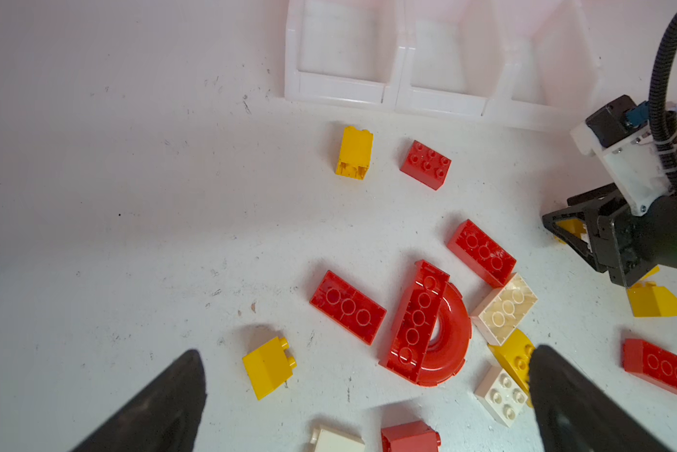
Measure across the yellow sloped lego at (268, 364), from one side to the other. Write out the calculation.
True size ~ 3.2 cm
Edge pixels: (258, 347), (281, 384)
Size in the image = sqrt((281 - 258)**2 + (384 - 347)**2) = 44 px
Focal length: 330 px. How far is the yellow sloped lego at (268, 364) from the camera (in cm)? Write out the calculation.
Depth = focal length * true size / size in the image = 330 * 3.2 / 44 = 24.0 cm
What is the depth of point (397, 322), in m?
0.30
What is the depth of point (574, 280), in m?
0.37
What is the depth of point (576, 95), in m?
0.41
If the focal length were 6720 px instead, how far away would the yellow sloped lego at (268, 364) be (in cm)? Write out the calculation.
Depth = focal length * true size / size in the image = 6720 * 3.2 / 44 = 488.7 cm
